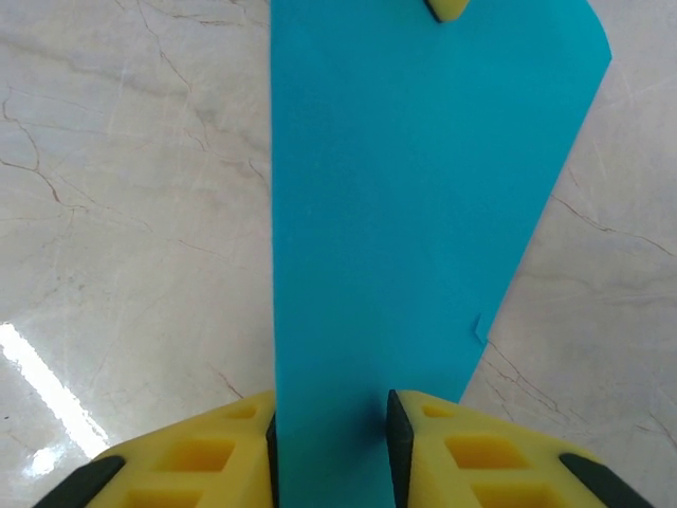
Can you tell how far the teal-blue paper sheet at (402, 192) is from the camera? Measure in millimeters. Looks like 120 millimeters.
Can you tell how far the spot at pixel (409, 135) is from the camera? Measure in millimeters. Looks like 123 millimeters.
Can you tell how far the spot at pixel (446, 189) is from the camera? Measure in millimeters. Looks like 121 millimeters.
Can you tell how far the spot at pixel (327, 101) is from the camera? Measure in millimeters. Looks like 123 millimeters.
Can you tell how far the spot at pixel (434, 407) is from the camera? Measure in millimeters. Looks like 80 millimeters.
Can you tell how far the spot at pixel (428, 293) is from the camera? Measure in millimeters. Looks like 114 millimeters.
